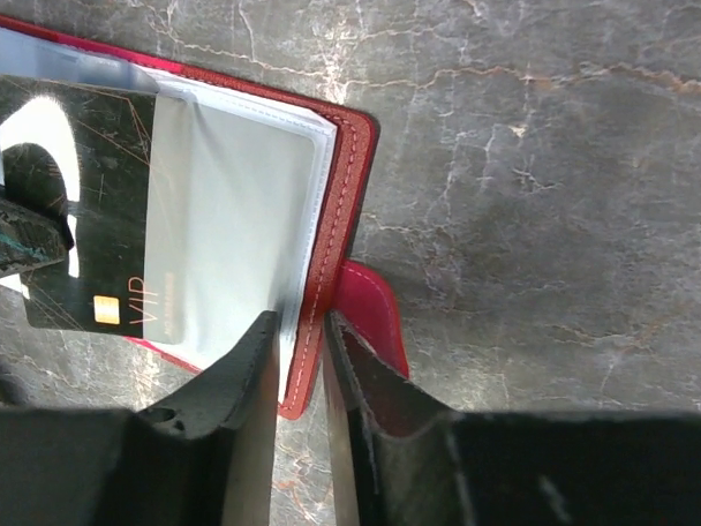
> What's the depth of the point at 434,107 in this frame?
12.1 centimeters.
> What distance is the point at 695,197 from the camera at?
11.1 centimeters.
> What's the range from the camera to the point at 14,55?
15.1 centimeters.
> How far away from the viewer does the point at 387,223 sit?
13.5 centimeters.
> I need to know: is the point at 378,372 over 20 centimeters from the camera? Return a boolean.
False
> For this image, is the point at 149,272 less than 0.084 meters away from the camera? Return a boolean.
False
